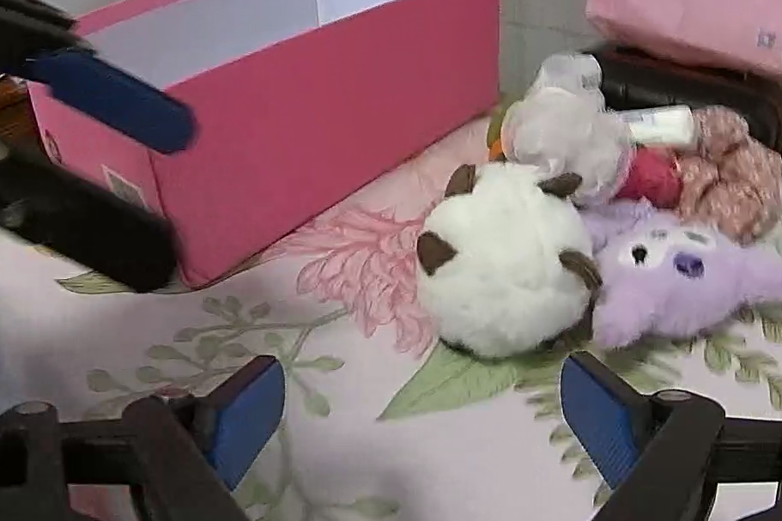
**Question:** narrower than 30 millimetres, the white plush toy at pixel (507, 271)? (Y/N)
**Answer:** N

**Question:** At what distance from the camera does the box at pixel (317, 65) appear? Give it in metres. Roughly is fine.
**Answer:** 0.33 metres

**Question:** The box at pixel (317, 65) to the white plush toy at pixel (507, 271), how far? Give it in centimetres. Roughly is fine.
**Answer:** 16 centimetres

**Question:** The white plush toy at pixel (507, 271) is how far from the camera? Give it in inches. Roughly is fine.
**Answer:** 10 inches

